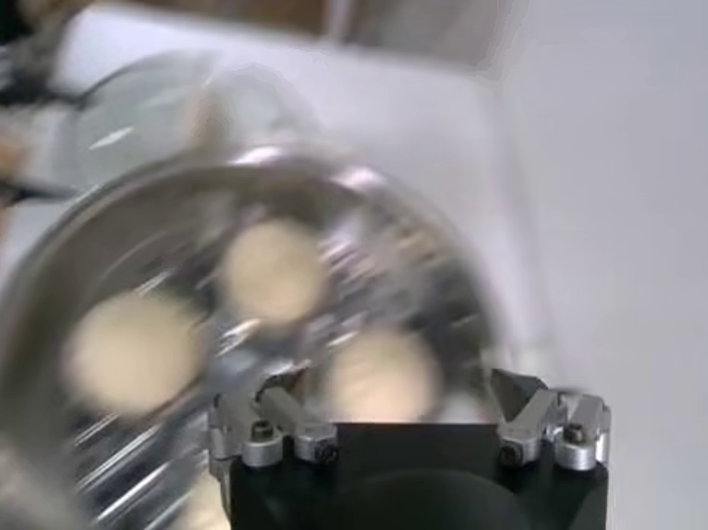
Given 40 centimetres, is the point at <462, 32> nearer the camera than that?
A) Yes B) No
B)

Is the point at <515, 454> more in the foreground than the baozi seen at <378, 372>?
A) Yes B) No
A)

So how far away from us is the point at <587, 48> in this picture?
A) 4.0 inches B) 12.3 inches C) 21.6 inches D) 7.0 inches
C)

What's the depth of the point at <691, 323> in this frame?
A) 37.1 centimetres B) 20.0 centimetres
A)

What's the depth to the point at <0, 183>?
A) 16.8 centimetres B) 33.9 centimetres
B)

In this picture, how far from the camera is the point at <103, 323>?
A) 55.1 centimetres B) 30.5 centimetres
B)

